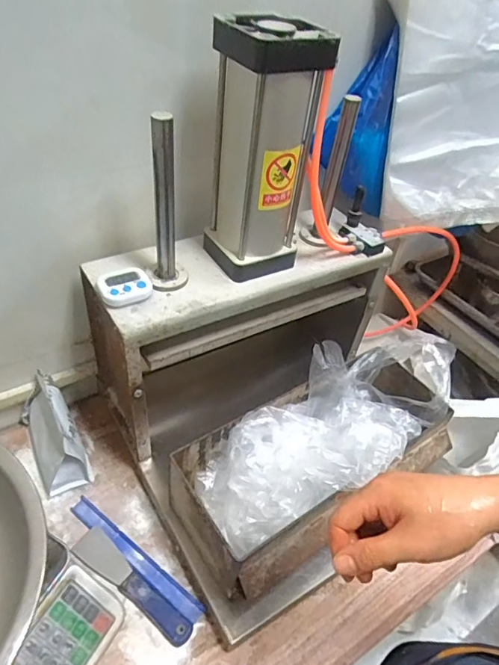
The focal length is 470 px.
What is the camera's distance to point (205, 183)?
0.763 metres

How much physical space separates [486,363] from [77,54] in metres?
1.036

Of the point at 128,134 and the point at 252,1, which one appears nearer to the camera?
the point at 128,134

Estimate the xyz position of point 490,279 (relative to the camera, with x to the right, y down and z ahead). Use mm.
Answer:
(556, -123, 1093)

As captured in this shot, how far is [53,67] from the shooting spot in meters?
0.595

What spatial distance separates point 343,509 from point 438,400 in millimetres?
440

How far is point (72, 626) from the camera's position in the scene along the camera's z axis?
0.604m

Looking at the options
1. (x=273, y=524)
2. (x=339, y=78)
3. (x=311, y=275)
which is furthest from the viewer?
(x=339, y=78)

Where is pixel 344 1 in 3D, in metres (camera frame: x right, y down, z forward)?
(0.172, -0.597, 0.854)

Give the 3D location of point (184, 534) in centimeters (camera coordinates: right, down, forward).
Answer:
(-9.7, 30.4, 71.1)

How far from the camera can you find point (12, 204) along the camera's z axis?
2.236ft

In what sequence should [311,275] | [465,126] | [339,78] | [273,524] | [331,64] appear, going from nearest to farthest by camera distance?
[331,64] < [273,524] < [311,275] < [465,126] < [339,78]

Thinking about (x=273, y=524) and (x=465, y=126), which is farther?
(x=465, y=126)

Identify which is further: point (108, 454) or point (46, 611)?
point (108, 454)

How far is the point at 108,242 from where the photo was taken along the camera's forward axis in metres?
0.744

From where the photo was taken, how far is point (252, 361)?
100.1 centimetres

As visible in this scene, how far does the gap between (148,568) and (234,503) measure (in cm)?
18.1

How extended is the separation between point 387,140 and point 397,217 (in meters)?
0.140

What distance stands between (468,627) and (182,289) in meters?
1.435

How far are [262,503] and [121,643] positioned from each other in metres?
0.269

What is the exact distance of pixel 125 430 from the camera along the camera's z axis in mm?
849

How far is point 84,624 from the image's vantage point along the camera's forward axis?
613mm

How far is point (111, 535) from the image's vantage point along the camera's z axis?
0.744 m
